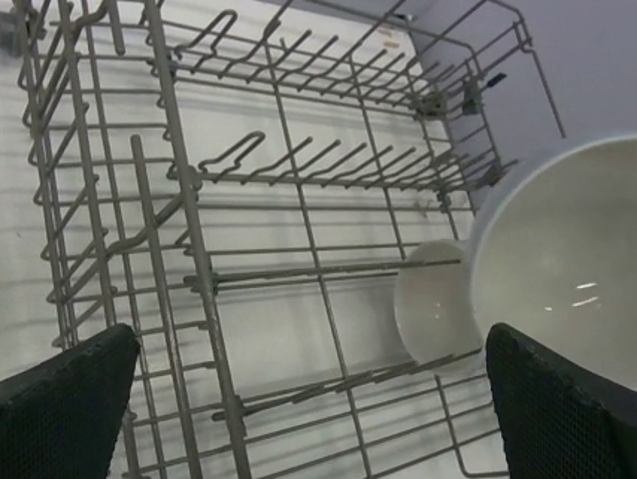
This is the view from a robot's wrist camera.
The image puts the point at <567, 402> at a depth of 0.094 metres.
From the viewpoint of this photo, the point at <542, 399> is 0.103 metres away.
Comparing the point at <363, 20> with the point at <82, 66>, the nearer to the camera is the point at <82, 66>.
